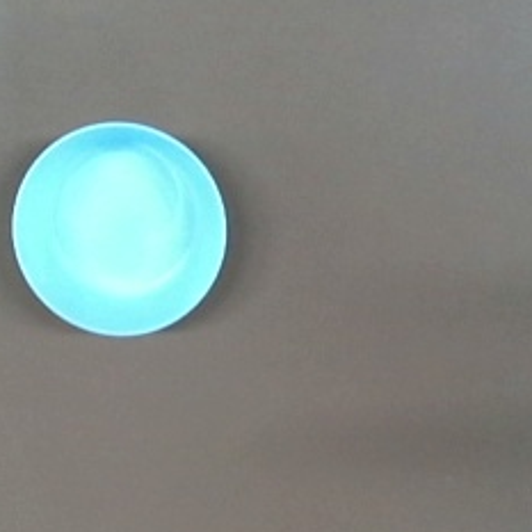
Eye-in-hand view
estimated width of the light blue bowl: 121 mm.
